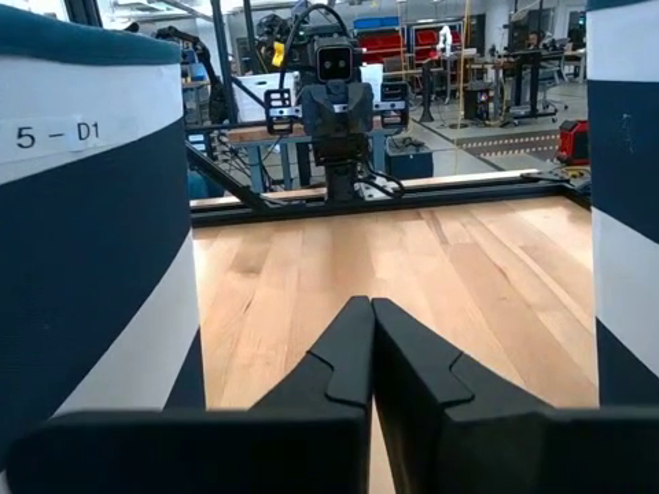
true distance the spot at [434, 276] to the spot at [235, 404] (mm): 267
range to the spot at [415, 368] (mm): 70
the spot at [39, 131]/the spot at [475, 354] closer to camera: spot at [39, 131]
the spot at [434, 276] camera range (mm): 511
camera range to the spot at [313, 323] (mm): 451
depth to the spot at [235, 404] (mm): 351
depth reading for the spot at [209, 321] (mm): 481
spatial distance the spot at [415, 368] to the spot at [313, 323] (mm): 387
